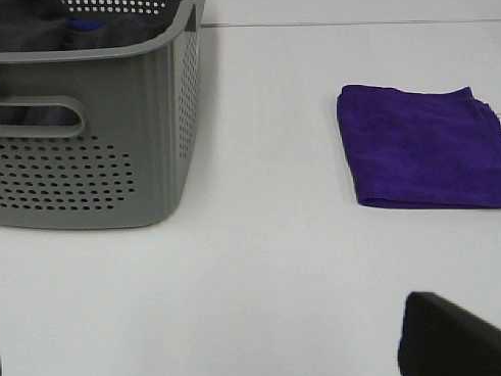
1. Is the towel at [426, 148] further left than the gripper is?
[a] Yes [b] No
b
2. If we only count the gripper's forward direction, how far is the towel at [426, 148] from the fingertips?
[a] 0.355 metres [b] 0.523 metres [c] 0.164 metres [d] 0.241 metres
a
